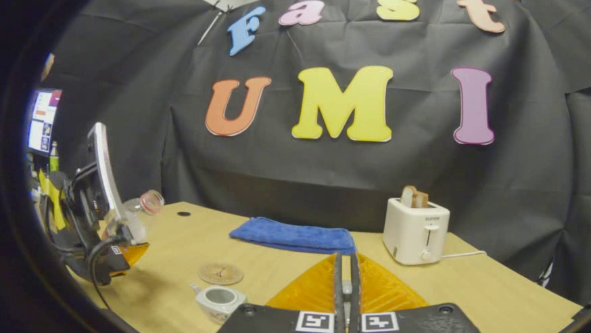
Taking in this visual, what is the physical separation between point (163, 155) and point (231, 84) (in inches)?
20.31

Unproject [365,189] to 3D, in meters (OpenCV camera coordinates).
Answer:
(0.230, 0.084, 0.708)

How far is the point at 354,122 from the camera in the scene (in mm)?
723

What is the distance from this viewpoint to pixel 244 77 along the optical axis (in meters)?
0.961

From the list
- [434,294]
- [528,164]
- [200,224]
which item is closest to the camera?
[434,294]

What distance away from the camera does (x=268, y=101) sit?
877mm

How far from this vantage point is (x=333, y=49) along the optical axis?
2.533ft

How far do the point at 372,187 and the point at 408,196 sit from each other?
0.163m

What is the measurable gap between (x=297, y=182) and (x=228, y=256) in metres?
0.401

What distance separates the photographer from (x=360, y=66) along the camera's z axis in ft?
2.367

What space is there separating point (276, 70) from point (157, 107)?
63.0 cm

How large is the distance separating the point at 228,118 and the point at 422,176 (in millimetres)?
831

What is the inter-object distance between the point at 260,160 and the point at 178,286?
623 mm

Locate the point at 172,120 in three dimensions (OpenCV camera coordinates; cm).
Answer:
(-64.9, -26.7, 100.1)

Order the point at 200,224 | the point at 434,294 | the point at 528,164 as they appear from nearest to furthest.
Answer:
the point at 434,294
the point at 528,164
the point at 200,224

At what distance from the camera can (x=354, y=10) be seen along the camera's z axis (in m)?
0.744

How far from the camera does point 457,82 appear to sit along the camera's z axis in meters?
0.540

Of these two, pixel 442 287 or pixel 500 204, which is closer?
pixel 442 287

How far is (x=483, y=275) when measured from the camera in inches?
12.25

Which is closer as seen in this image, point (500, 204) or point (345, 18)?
point (500, 204)

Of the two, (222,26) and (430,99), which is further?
(222,26)

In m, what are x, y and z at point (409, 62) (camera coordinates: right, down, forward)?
(0.379, -0.427, 0.637)

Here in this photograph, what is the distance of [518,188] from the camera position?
1.448ft
